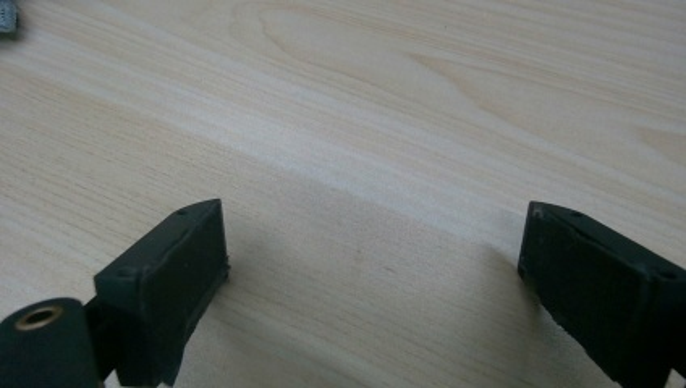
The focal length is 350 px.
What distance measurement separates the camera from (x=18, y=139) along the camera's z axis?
0.400 feet

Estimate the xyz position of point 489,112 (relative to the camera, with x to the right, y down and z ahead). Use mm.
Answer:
(55, -31, 129)

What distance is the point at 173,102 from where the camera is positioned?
0.428ft

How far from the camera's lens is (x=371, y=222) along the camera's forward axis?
4.24 inches

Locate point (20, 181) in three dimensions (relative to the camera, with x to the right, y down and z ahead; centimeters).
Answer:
(-10.5, -0.4, 11.4)

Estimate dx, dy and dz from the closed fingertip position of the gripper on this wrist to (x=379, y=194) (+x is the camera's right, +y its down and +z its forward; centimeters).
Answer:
(0.3, -0.8, 0.0)

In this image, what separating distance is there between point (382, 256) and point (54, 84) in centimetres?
14.1

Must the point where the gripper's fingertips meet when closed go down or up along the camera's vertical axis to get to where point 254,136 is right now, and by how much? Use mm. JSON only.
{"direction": "up", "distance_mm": 29}

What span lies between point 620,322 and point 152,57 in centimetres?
16.9

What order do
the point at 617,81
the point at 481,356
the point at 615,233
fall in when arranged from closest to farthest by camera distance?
the point at 615,233, the point at 481,356, the point at 617,81

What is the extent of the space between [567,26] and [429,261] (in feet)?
0.42

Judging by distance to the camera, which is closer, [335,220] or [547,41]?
[335,220]

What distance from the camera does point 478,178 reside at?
4.55 inches

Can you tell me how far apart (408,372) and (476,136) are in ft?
0.27

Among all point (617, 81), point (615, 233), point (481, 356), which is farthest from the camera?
point (617, 81)

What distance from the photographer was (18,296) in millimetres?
97

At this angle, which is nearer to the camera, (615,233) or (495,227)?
(615,233)

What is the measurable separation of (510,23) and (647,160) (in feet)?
0.26

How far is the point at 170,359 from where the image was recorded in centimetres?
6.3

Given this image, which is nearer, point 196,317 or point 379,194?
point 196,317

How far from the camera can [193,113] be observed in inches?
5.02

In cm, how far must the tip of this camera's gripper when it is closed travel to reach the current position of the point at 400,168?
2.1

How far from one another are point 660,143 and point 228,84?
0.16m

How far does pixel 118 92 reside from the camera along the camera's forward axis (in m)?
0.13

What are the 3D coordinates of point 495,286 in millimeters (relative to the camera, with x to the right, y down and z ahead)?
(44, 26, 99)

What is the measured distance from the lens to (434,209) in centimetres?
11.0

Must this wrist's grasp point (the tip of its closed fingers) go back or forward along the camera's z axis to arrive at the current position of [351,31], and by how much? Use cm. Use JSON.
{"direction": "forward", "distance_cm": 3.8}
